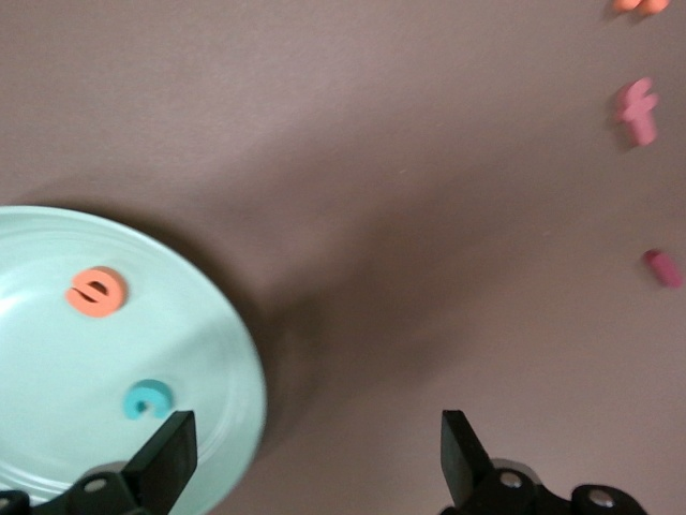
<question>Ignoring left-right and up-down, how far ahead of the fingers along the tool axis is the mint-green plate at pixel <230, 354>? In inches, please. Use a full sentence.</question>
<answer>In the pointing direction, the distance still to close between the jaws and the mint-green plate at pixel <230, 354> is 2.1 in.</answer>
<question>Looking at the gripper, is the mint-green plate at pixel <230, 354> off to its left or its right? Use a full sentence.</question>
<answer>From the hand's current position, the mint-green plate at pixel <230, 354> is to the left.</answer>
